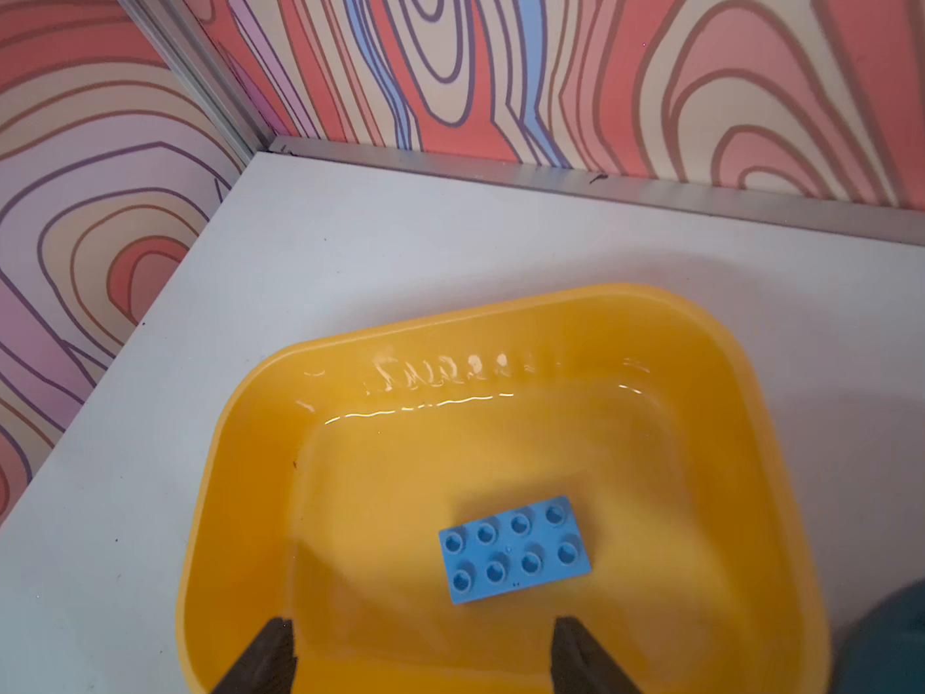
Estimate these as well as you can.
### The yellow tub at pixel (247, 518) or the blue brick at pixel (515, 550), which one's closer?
the blue brick

